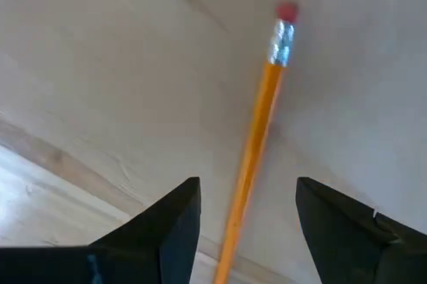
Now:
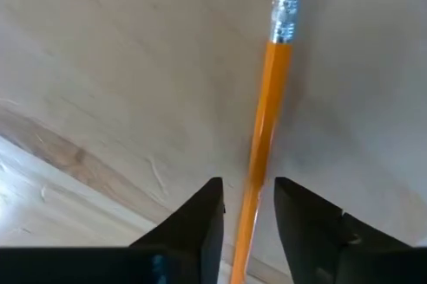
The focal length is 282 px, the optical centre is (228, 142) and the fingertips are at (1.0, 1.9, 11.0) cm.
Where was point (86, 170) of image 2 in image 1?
[65, 168]
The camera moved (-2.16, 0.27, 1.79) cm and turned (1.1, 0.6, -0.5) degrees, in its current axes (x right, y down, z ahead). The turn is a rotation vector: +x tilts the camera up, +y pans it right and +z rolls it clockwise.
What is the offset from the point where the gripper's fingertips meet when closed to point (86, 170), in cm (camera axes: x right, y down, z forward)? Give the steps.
Match in image 1: (65, 168)
Lens distortion: small
Corrected for the turn = (65, 168) rotated by (-1.1, -0.6, 0.5) degrees = (60, 172)
Shift in x = 60 − 86 = -26 px
Pixels from centre = 60 − 228 = -168 px
Depth = (focal length × move right − pixels from centre × move ahead) / shift = (282 × (-2.16) − (-168) × 1.79) / (-26) = (-609.12 − (-300.72)) / (-26) = -308.4 / (-26) = 11.9 cm
Right of the camera = (x − centre x) × depth / focal length = (86 − 228) × 11.9 / 282 = -6.0 cm
Down from the camera = (y − centre y) × depth / focal length = (170 − 142) × 11.9 / 282 = 1.2 cm
From the fingertips = (right, down, depth) − fingertips = (-6.0, 1.2, 11.9) − (1.0, 1.9, 11.0) = (-7.0, -0.7, 0.9) cm
Is that point where the fingertips would close? no
